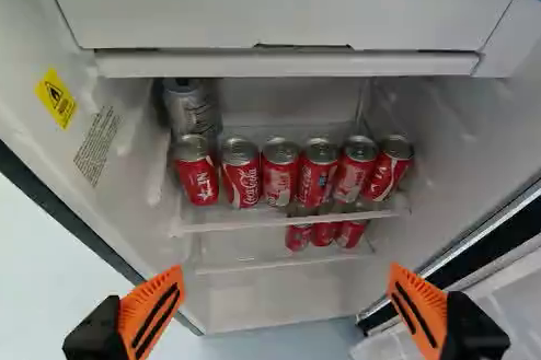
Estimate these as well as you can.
The physical length of the red can located at (194, 164) comes to roughly 10.7 centimetres.
To grasp the red can located at (194, 164), the gripper must open about 5.1 centimetres.
